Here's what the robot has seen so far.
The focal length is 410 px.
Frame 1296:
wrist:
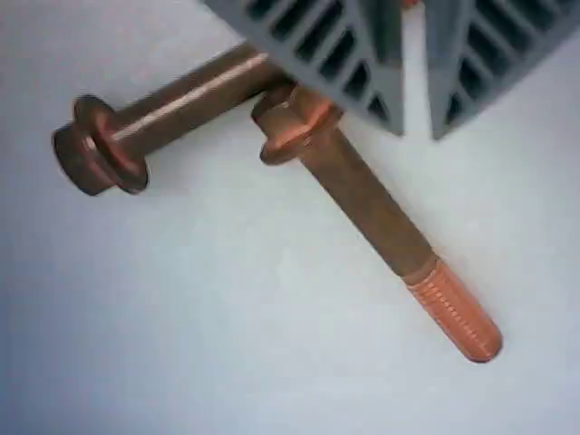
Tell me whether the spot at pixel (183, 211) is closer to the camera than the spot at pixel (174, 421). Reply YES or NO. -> NO
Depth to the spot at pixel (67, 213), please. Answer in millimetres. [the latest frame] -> 207
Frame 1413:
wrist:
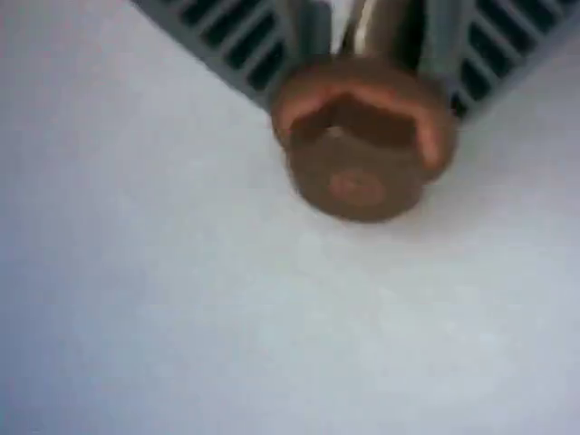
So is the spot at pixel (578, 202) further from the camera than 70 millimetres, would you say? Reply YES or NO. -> YES
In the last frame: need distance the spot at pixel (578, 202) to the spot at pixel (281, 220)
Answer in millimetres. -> 100
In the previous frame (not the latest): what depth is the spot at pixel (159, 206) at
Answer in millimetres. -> 208
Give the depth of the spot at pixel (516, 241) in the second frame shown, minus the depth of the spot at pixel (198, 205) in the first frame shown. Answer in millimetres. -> -63
